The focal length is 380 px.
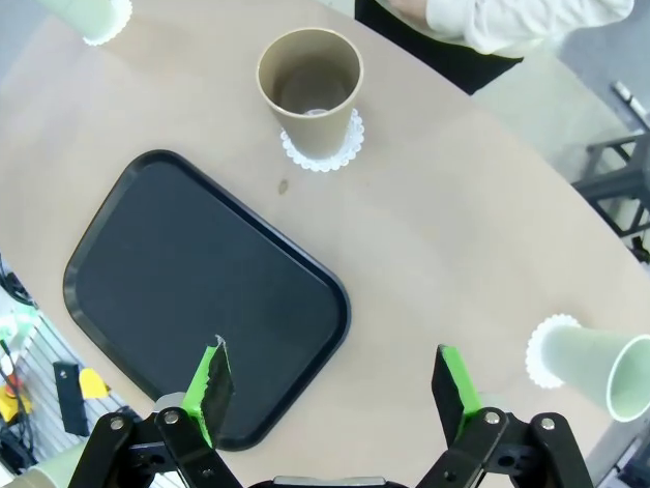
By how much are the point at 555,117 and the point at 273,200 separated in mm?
1455

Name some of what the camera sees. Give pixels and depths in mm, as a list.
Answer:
- brown cup [308,87]: 380 mm

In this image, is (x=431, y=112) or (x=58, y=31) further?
(x=58, y=31)

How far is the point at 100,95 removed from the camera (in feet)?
1.48

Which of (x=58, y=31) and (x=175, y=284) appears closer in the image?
(x=175, y=284)

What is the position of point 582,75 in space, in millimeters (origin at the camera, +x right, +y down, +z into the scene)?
(1195, -796, 1333)

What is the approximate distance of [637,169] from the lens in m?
0.91

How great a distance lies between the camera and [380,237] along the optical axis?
425 millimetres

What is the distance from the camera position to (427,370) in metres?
0.41

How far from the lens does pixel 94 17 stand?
1.341 feet

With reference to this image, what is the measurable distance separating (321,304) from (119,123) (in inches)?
14.41

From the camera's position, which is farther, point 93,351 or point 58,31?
point 58,31

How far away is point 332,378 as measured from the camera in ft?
1.37

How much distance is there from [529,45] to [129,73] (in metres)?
0.61

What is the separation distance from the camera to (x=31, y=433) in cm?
54.6

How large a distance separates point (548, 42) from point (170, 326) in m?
1.85

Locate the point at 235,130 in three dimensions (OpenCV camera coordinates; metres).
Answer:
(-0.110, -0.140, 0.440)

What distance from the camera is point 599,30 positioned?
1.35 metres
